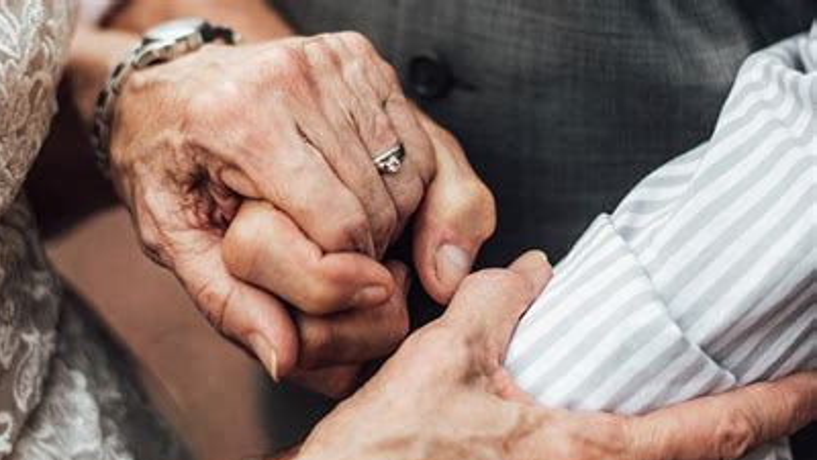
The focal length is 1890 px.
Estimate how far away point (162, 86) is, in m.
0.636
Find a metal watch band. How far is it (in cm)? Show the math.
Pixel: (146, 60)
Endpoints: (92, 148), (199, 19)
Span in pixels = sqrt((199 - 92)^2 + (148 - 19)^2) = 168 px
Real span ≈ 5.8 cm
Distance from the camera = focal length * real span / span in pixels = 1890 * 5.8 / 168 = 65.2 cm
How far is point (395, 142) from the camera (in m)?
0.601
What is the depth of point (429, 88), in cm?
69.0
